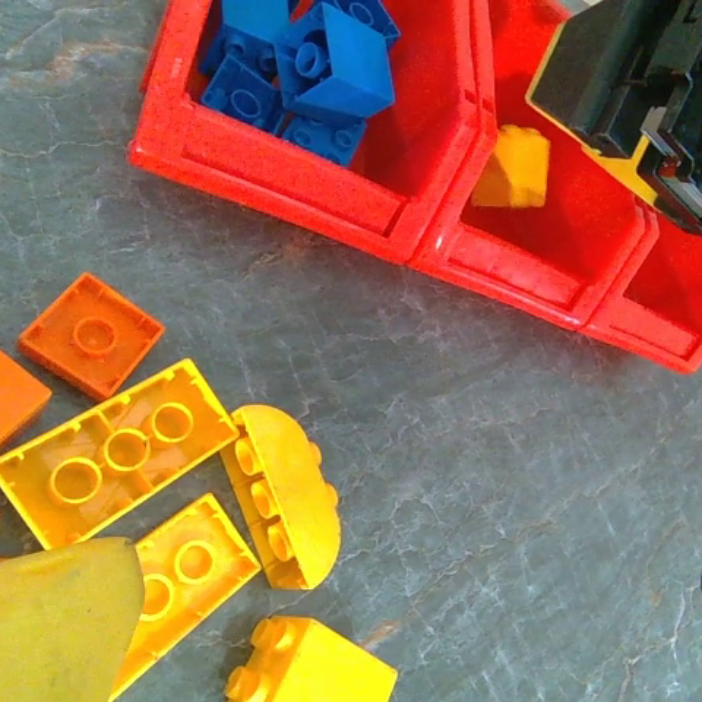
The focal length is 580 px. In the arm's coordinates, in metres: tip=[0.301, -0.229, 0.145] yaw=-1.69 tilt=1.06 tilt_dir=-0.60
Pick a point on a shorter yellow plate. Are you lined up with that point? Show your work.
Shorter yellow plate: pixel (186, 562)
Spot straight below the gripper: (180, 589)
Error right in the picture ≈ 0.001 m
Error up in the picture ≈ 0.008 m
Picture right, in the arm's axes = (cos(yaw), sin(yaw)) = (cos(-1.69), sin(-1.69)) = (-0.119, -0.993)
Picture up, in the arm's axes = (-sin(yaw), cos(yaw)) = (0.993, -0.119)
Move = error right · picture right + error up · picture up = 0.001 · (-0.119, -0.993) + 0.008 · (0.993, -0.119) = (0.008, -0.002) m
Goal = tip + move = (0.301, -0.229) + (0.008, -0.002) = (0.309, -0.231) m
Distance to move = √(0.008² + (-0.002)²) = 0.008 m
Lined up (within 0.02 m)? 0.008 < 0.02, so yes
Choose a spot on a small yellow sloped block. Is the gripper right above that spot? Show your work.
Small yellow sloped block: pixel (309, 666)
Spot straight below the gripper: (180, 589)
Error right in the picture ≈ 0.037 m
Error up in the picture ≈ -0.022 m
Picture right, in the arm's axes = (cos(yaw), sin(yaw)) = (cos(-1.69), sin(-1.69)) = (-0.119, -0.993)
Picture up, in the arm's axes = (-sin(yaw), cos(yaw)) = (0.993, -0.119)
Move = error right · picture right + error up · picture up = 0.037 · (-0.119, -0.993) + (-0.022) · (0.993, -0.119) = (-0.026, -0.034) m
Goal = tip + move = (0.301, -0.229) + (-0.026, -0.034) = (0.275, -0.263) m
Distance to move = √((-0.026)² + (-0.034)²) = 0.043 m
Lined up (within 0.02 m)? 0.043 ≥ 0.02, so no
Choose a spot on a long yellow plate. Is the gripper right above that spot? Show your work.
Long yellow plate: pixel (113, 455)
Spot straight below the gripper: (180, 589)
Error right in the picture ≈ -0.029 m
Error up in the picture ≈ 0.038 m
Picture right, in the arm's axes = (cos(yaw), sin(yaw)) = (cos(-1.69), sin(-1.69)) = (-0.119, -0.993)
Picture up, in the arm's axes = (-sin(yaw), cos(yaw)) = (0.993, -0.119)
Move = error right · picture right + error up · picture up = -0.029 · (-0.119, -0.993) + 0.038 · (0.993, -0.119) = (0.041, 0.024) m
Goal = tip + move = (0.301, -0.229) + (0.041, 0.024) = (0.342, -0.205) m
Distance to move = √(0.041² + 0.024²) = 0.048 m
Lined up (within 0.02 m)? 0.048 ≥ 0.02, so no
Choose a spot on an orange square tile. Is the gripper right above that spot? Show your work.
Orange square tile: pixel (91, 334)
Spot straight below the gripper: (180, 589)
Error right in the picture ≈ -0.042 m
Error up in the picture ≈ 0.079 m
Picture right, in the arm's axes = (cos(yaw), sin(yaw)) = (cos(-1.69), sin(-1.69)) = (-0.119, -0.993)
Picture up, in the arm's axes = (-sin(yaw), cos(yaw)) = (0.993, -0.119)
Move = error right · picture right + error up · picture up = -0.042 · (-0.119, -0.993) + 0.079 · (0.993, -0.119) = (0.083, 0.032) m
Goal = tip + move = (0.301, -0.229) + (0.083, 0.032) = (0.384, -0.197) m
Distance to move = √(0.083² + 0.032²) = 0.089 m
Lined up (within 0.02 m)? 0.089 ≥ 0.02, so no
